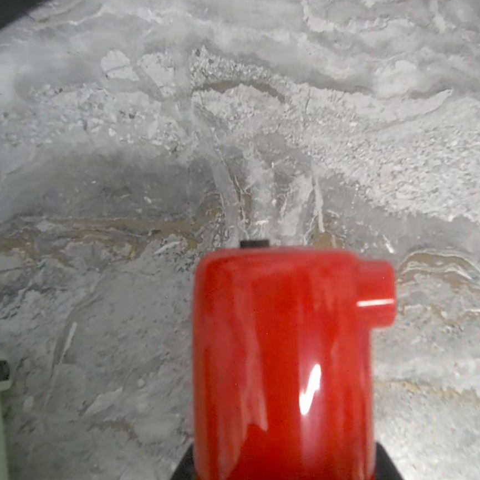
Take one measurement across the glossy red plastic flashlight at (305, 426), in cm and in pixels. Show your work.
True size ≈ 3.3 cm
Endpoints: (195, 426), (372, 426)
Size in pixels = 372 − 195 = 177 px
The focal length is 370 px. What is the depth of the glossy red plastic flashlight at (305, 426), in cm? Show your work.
Depth = focal length × true size / size in pixels = 370 × 3.3 / 177 = 6.9 cm
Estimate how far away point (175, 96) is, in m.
0.155
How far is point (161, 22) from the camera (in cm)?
15.9
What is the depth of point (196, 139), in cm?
15.4
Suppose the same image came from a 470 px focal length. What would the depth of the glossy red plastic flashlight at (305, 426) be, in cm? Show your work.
Depth = focal length × true size / size in pixels = 470 × 3.3 / 177 = 8.8 cm
